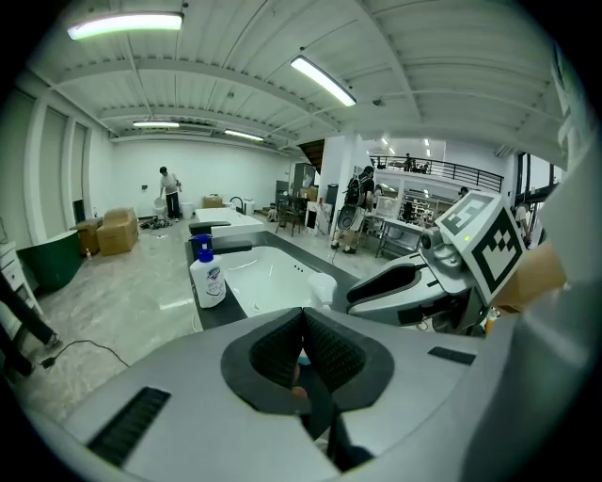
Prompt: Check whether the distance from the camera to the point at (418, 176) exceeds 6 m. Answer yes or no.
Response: no

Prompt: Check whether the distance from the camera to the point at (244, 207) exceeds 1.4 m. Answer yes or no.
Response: yes

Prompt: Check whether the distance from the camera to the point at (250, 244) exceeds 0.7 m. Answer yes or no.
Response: no

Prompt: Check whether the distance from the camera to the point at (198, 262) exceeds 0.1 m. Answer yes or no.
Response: yes

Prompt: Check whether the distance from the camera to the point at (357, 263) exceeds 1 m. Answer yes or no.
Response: yes

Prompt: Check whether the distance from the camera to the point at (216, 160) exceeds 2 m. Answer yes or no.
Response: yes

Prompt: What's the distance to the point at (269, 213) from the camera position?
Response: 4.40 m

